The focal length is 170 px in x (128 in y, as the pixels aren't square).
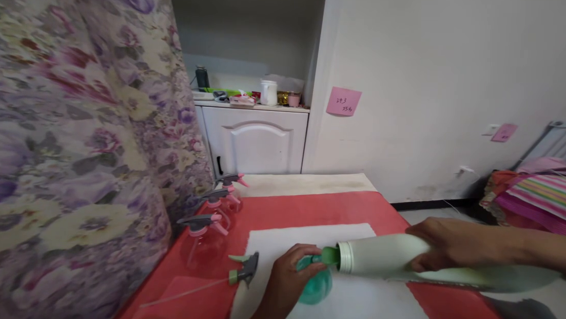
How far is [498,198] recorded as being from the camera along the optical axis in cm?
88.4

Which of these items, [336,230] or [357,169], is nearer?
[336,230]

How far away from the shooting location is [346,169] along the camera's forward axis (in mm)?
889

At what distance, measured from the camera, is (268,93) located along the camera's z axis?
0.696 metres

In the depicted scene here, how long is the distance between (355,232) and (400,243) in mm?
297

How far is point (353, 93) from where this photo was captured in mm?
649

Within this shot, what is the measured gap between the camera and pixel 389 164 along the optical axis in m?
0.941

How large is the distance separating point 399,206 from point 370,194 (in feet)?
3.169

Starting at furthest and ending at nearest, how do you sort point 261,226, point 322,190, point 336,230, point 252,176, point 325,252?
point 252,176 > point 322,190 > point 261,226 > point 336,230 > point 325,252

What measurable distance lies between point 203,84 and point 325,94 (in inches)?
22.94

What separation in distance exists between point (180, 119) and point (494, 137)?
5.355ft

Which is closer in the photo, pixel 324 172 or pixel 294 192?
pixel 294 192

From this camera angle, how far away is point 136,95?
0.478 m

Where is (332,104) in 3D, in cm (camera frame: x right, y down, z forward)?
(21.3, -31.4, 67.0)

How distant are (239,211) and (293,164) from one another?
1.208 feet

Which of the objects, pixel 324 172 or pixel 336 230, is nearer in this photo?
pixel 336 230

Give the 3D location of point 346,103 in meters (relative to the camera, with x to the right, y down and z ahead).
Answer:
(0.278, -0.326, 0.671)

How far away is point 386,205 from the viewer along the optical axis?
2.135 feet

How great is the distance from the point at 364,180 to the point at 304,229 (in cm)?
49.3

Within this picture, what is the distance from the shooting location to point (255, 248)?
18.62 inches

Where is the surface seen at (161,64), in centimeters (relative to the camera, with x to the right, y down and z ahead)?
(-29.7, -31.5, 45.5)

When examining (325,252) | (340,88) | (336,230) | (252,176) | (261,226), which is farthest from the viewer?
(252,176)

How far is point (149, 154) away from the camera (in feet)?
1.819
